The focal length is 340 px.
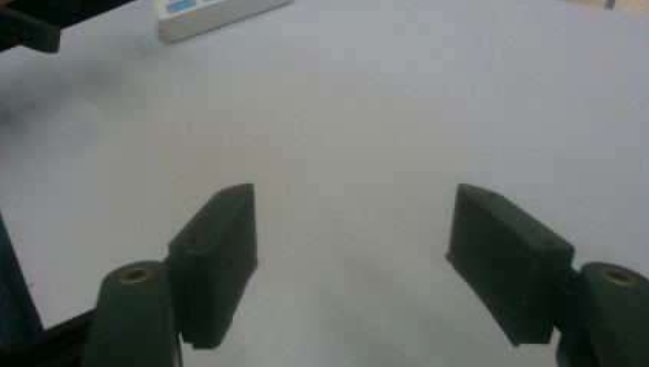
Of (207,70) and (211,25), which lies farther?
(211,25)

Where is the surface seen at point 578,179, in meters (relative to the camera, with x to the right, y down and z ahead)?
(0.160, -0.002, 0.209)

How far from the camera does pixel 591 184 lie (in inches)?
8.13

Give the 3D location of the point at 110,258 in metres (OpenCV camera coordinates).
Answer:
(-0.137, 0.048, 0.214)

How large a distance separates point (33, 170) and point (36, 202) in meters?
0.041

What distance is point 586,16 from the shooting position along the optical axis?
323mm

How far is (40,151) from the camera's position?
0.952ft

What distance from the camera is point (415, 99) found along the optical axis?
271 millimetres

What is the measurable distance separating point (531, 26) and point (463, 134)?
172 mm

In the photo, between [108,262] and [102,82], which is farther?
[102,82]

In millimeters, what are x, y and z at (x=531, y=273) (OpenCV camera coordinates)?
(42, 19, 68)

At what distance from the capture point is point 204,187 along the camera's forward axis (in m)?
0.241

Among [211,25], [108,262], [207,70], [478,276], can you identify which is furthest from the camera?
[211,25]

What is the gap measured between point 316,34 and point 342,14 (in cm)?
5.1

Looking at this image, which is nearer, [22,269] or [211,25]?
[22,269]

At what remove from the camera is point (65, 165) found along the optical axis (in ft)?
0.901

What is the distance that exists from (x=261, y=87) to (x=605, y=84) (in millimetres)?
282

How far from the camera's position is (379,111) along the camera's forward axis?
0.872ft

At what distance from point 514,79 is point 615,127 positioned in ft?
0.259

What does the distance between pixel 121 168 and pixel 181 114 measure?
68mm

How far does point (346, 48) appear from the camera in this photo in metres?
0.328

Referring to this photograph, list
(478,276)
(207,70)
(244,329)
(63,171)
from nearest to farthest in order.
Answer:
(478,276)
(244,329)
(63,171)
(207,70)

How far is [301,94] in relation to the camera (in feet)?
0.953
